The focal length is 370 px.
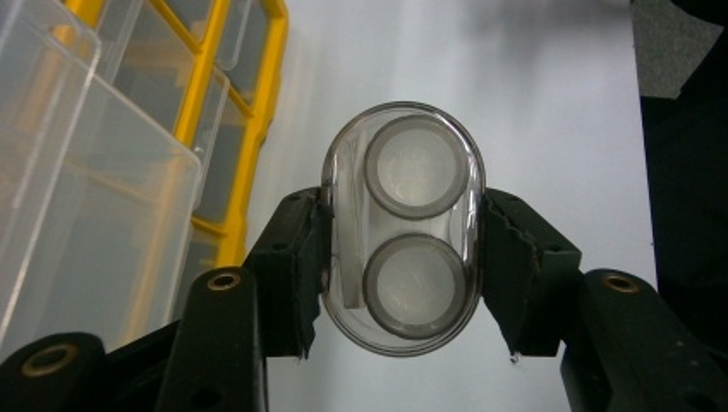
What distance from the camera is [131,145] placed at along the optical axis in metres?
0.223

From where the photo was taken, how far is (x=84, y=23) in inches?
7.14

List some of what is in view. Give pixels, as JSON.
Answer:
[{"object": "small clear oval case", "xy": [402, 227]}]

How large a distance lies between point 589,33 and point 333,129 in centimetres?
28.3

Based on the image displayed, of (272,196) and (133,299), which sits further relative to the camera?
(272,196)

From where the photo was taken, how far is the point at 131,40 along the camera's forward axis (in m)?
0.212

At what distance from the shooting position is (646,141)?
388 mm

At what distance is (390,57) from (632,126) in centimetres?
24.7

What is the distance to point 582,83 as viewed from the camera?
0.368 m

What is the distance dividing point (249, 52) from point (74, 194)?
22.7cm

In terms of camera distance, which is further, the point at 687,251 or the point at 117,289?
the point at 687,251

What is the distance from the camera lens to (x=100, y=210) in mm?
204

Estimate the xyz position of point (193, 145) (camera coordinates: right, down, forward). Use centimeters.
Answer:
(-12.6, -4.6, 27.4)

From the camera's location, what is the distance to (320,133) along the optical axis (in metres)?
0.386

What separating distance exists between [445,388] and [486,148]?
0.220m

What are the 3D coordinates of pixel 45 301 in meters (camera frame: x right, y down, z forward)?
(-0.152, 0.045, 0.176)

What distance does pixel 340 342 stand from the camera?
326mm

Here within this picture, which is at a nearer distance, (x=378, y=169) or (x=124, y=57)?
(x=378, y=169)
